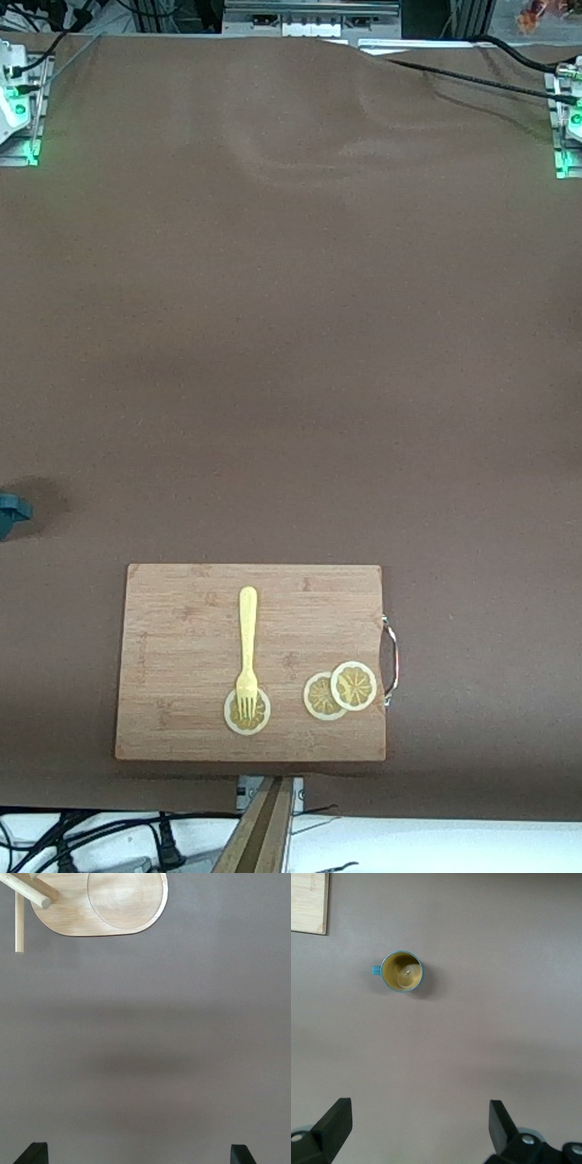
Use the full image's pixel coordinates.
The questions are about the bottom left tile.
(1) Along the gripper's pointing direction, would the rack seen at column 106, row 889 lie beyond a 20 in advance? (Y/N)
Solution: N
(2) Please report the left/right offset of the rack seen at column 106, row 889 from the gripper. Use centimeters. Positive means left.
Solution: +7.5
